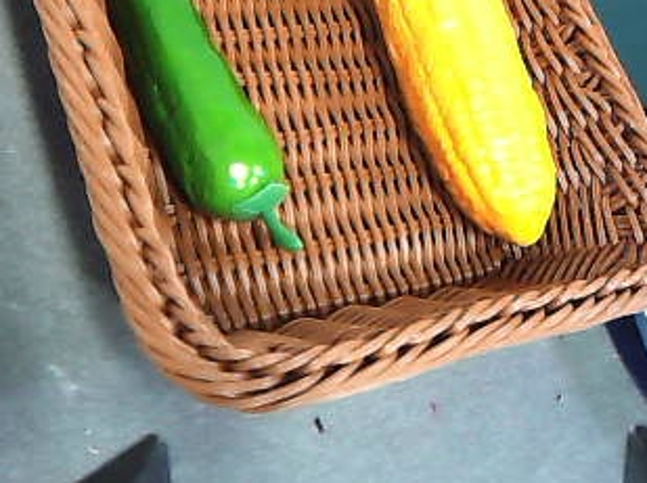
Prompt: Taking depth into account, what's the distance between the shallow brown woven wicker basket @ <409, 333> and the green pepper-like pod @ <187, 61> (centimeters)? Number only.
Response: 12

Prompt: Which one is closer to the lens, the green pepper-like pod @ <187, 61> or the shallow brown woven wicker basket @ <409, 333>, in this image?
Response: shallow brown woven wicker basket

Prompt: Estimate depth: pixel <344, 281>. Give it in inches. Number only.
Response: 13

